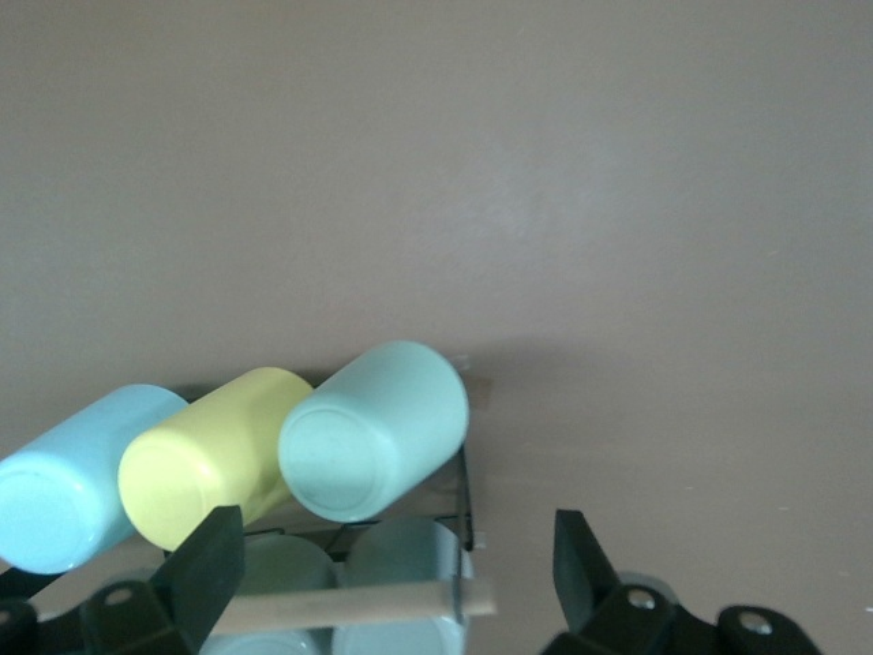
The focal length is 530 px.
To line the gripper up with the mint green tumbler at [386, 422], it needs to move 1.1 cm to the left.
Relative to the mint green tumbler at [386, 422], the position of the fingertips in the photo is lower.
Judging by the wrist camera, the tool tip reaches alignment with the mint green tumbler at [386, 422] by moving up.
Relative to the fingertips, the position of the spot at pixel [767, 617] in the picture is lower.
